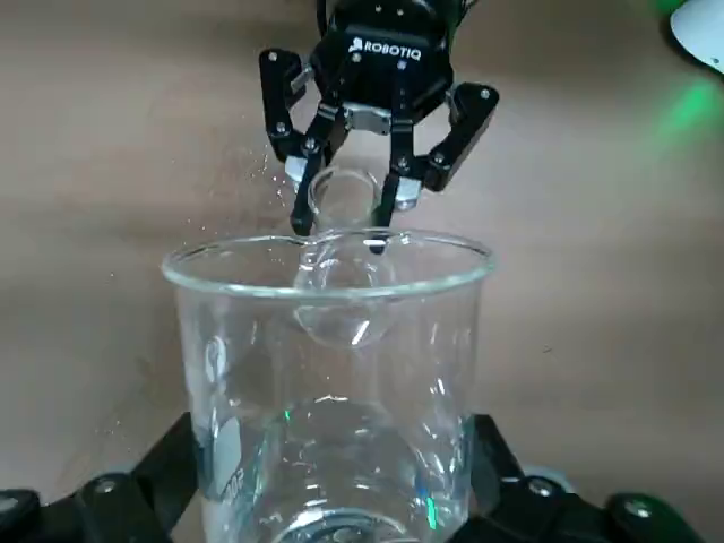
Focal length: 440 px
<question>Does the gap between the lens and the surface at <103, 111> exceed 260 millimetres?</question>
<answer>Yes</answer>
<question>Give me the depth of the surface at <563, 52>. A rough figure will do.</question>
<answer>595 millimetres</answer>
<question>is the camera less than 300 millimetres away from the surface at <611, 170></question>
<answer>No</answer>
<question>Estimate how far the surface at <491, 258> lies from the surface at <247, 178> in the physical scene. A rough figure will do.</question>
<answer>249 millimetres</answer>
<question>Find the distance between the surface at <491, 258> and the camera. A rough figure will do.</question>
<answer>363 millimetres</answer>
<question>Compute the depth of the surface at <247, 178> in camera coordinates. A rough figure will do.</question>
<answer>439 millimetres</answer>
